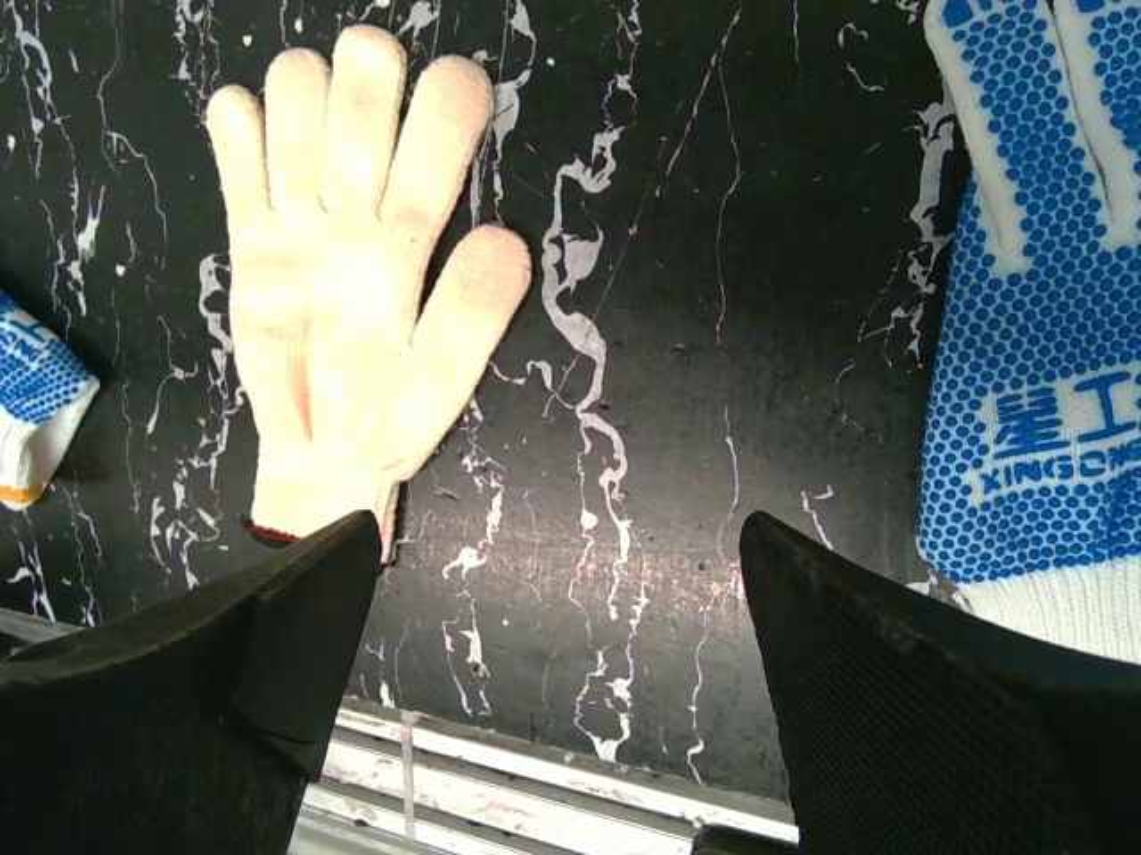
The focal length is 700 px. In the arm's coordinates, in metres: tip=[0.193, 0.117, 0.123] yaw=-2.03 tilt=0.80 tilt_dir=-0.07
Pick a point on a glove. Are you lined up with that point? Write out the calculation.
Glove: pixel (359, 378)
Going straight down, the gripper lands at: (678, 449)
Error right in the image ~ -0.130 m
Error up in the image ~ 0.022 m
Image right, in the arm's axes = (cos(yaw), sin(yaw)) = (cos(-2.03), sin(-2.03)) = (-0.443, -0.896)
Image up, in the arm's axes = (-sin(yaw), cos(yaw)) = (0.896, -0.443)
Move = error right * image right + error up * image up = -0.130 * (-0.443, -0.896) + 0.022 * (0.896, -0.443) = (0.077, 0.107) m
Target = tip + move = (0.193, 0.117) + (0.077, 0.107) = (0.270, 0.224) m
Length of the move = sqrt(0.077**2 + 0.107**2) = 0.132 m
Lined up (within 0.02 m)? 0.132 >= 0.02, so no
